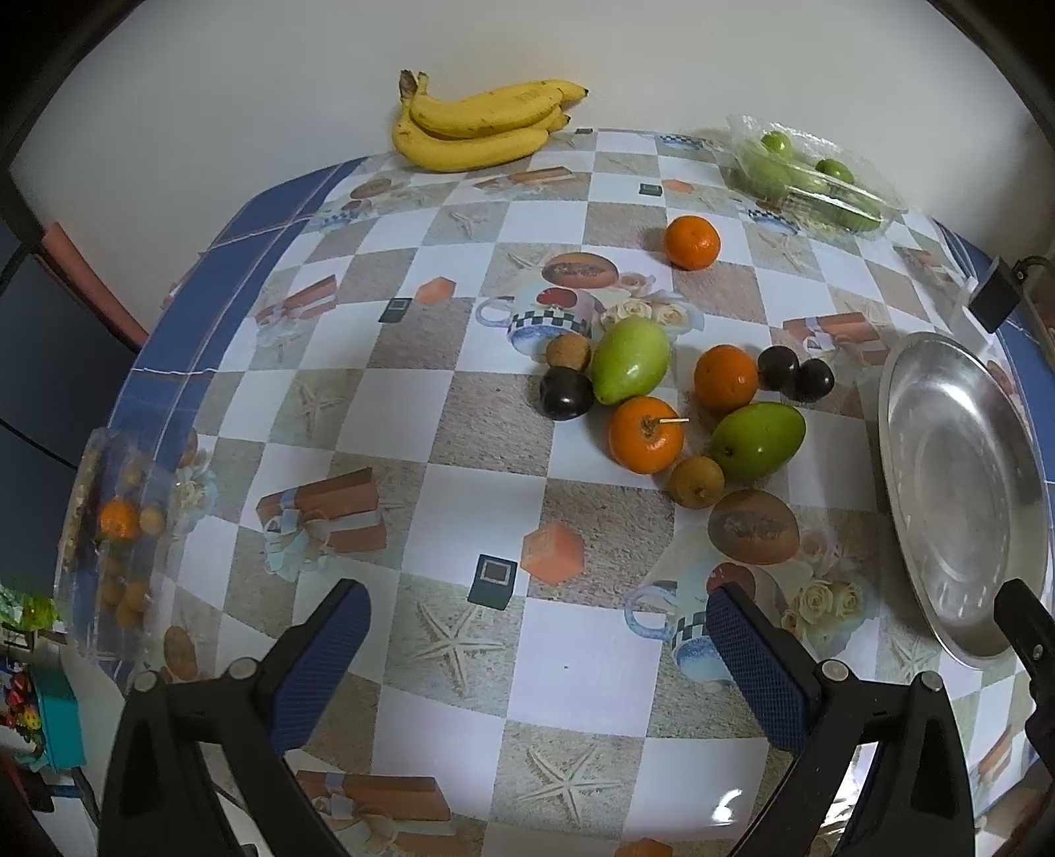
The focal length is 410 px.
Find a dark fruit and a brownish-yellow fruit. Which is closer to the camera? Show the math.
Dark fruit: at (566, 391), depth: about 20.3 cm
Brownish-yellow fruit: at (697, 480), depth: about 17.7 cm
Comparison: 17.7 < 20.3
Closer to the camera: brownish-yellow fruit
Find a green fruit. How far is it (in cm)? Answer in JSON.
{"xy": [759, 436], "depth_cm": 17.1}
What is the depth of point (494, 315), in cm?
25.5
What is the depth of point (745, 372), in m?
0.185
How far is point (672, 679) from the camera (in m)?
0.164
